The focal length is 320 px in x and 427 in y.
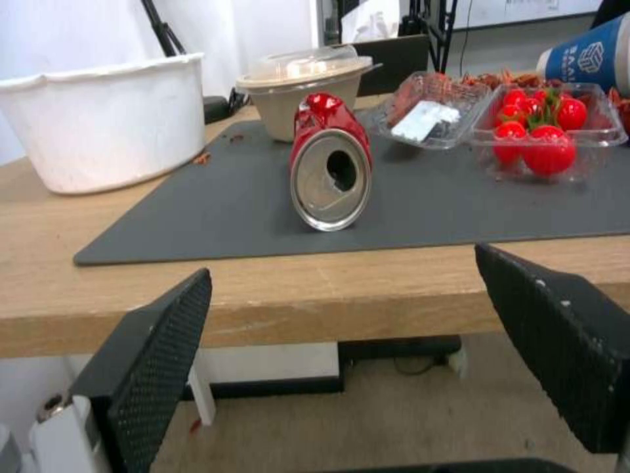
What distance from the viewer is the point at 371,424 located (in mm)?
993

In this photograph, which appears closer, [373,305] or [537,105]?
[373,305]

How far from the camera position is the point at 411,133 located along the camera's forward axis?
1.045 feet

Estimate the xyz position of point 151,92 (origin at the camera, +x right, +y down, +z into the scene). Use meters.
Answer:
(-0.168, -0.112, 0.330)

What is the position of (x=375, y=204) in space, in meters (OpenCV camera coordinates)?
(0.047, -0.019, 0.250)

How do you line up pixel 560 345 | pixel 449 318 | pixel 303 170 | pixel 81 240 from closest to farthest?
pixel 560 345 → pixel 449 318 → pixel 303 170 → pixel 81 240

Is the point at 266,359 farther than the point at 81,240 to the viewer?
Yes

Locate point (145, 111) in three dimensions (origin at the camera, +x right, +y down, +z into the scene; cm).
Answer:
(-17.6, -9.9, 33.2)

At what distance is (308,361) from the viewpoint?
1.073 metres

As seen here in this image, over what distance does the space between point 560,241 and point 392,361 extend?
104.3 cm

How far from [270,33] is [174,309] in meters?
0.697

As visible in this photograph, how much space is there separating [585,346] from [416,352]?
1.134m

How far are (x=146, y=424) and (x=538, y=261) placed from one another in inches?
7.58

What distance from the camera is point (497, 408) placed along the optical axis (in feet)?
3.235

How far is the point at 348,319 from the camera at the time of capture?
17.2 cm

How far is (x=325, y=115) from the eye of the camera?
28.8 cm

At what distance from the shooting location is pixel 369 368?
45.50 inches

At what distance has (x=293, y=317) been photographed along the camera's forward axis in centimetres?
17.4

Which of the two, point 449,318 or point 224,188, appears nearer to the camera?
point 449,318

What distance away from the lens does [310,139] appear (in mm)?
199

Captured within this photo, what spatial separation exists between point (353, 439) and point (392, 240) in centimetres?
88.5

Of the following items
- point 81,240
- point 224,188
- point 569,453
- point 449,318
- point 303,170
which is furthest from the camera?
point 569,453

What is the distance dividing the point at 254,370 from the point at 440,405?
2.002ft
